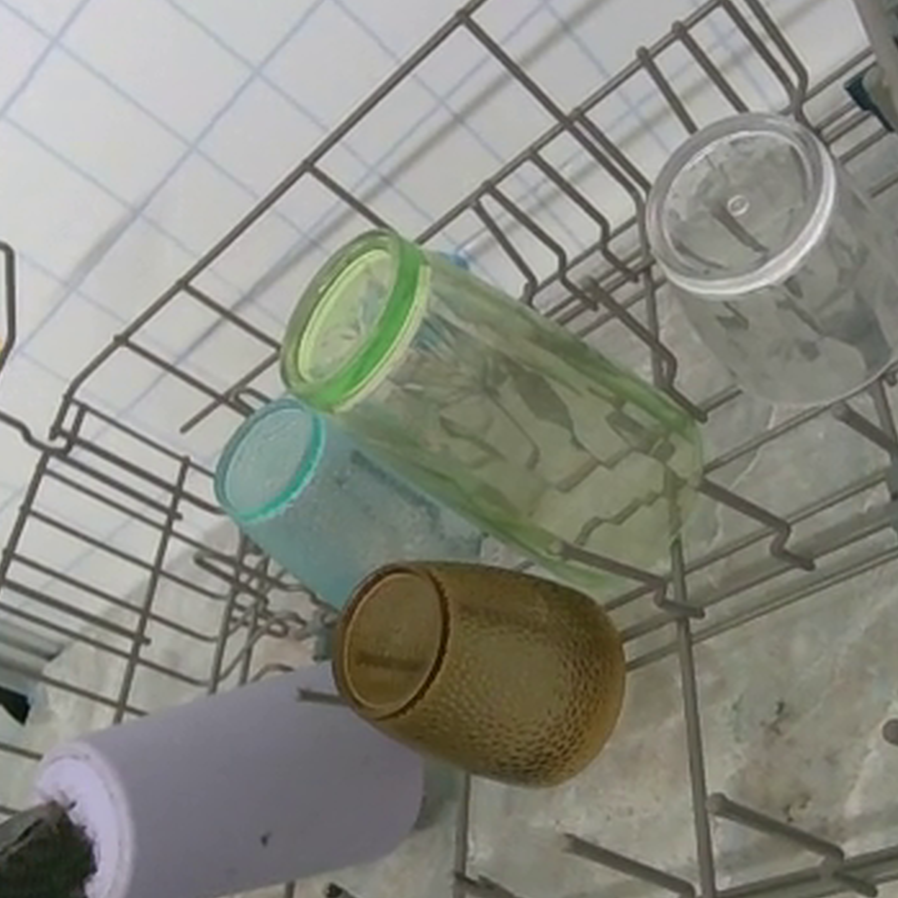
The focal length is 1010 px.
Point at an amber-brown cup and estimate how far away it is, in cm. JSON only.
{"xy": [487, 670], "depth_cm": 30.1}
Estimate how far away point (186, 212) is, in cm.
60.5
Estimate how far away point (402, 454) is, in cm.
32.2
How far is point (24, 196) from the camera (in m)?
0.594
